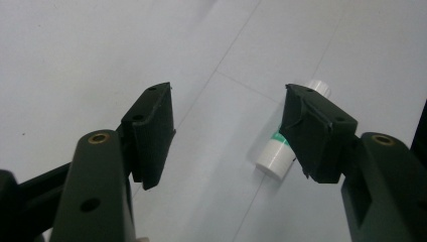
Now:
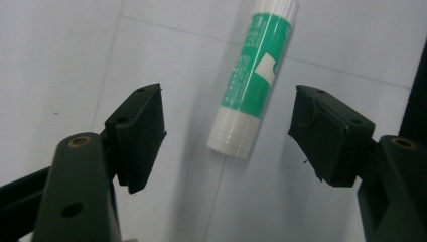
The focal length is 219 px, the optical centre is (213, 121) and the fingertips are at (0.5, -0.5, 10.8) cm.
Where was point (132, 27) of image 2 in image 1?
[220, 79]
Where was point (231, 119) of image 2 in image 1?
[277, 147]
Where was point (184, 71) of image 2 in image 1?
[247, 113]
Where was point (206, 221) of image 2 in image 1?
[238, 225]
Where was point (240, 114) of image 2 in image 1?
[283, 145]
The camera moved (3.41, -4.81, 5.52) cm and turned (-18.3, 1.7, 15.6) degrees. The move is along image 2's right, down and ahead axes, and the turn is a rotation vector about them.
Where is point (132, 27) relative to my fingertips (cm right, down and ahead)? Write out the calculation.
Same point in image 1: (220, 79)
Lens distortion: small
With the camera's turn undone = (220, 79) rotated by (18.3, -1.7, -15.6) degrees = (191, 0)
Disparity in x = 191 - 132 = 59 px
Pixels from centre = 191 - 213 = -22 px
Depth = (focal length * move right - pixels from centre * move ahead) / disparity = (219 * 3.41 - (-22) * 5.52) / 59 = (746.79 - (-121.44)) / 59 = 868.23 / 59 = 14.7 cm
Right of the camera = (x - centre x) * depth / focal length = (132 - 213) * 14.7 / 219 = -5.4 cm
Down from the camera = (y - centre y) * depth / focal length = (27 - 121) * 14.7 / 219 = -6.3 cm
From the fingertips = (right, down, depth) - fingertips = (-5.4, -6.3, 14.7) - (0.5, -0.5, 10.8) = (-5.9, -5.8, 3.9) cm
If I closed now, would that point be between the fingertips? no
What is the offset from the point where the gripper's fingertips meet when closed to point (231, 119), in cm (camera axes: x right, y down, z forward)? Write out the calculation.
Same point in image 1: (277, 147)
Lens distortion: small
With the camera's turn undone = (277, 147) rotated by (18.3, -1.7, -15.6) degrees = (267, 59)
Disparity in y = 59 - 119 = -60 px
Pixels from centre = 59 - 121 = -62 px
Depth = (focal length * move down - pixels from centre * move ahead) / disparity = (219 * (-4.81) - (-62) * 5.52) / (-60) = (-1053.39 - (-342.24)) / (-60) = -711.15 / (-60) = 11.9 cm
Right of the camera = (x - centre x) * depth / focal length = (231 - 213) * 11.9 / 219 = 1.0 cm
Down from the camera = (y - centre y) * depth / focal length = (119 - 121) * 11.9 / 219 = -0.1 cm
From the fingertips = (right, down, depth) - fingertips = (1.0, -0.1, 11.9) - (0.5, -0.5, 10.8) = (0.5, 0.4, 1.1) cm
If I closed now, would that point be between the fingertips? maybe
